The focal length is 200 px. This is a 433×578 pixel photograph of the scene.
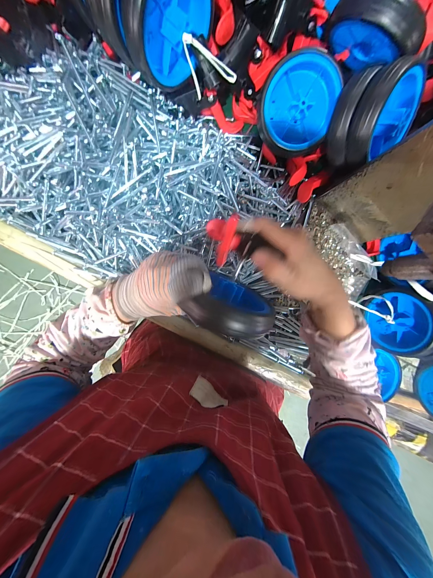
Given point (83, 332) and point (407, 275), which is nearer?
point (407, 275)

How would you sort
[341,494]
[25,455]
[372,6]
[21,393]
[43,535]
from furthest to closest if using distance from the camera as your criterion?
[372,6] > [21,393] > [341,494] > [25,455] > [43,535]

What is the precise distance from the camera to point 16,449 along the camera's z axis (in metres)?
0.174

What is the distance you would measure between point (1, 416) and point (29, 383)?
0.148 feet

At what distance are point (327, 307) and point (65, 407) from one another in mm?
320

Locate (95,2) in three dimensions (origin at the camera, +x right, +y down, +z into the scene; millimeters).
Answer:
(-148, -350, 250)

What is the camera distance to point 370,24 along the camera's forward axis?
0.917 ft

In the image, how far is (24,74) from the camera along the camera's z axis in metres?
0.293

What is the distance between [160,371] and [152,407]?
0.256ft

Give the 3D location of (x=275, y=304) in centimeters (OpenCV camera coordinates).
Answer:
(12.9, 3.3, 44.6)

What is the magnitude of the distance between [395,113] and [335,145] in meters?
0.081

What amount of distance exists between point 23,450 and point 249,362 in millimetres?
343

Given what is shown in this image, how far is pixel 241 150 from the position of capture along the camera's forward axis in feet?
1.291

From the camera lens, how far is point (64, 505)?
0.479 feet

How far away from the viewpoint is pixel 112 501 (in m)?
0.148

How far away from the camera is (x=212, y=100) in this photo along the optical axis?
35.9 centimetres

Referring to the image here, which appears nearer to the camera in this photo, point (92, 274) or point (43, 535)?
point (43, 535)

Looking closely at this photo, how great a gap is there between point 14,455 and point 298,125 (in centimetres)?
55.7

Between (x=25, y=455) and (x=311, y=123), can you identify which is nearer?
(x=25, y=455)

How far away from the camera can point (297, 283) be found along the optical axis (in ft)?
0.740

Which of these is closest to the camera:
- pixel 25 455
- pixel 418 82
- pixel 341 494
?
pixel 25 455

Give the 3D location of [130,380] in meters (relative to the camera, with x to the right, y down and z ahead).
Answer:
(-0.125, 0.133, 0.295)

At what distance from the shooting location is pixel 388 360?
0.459 metres
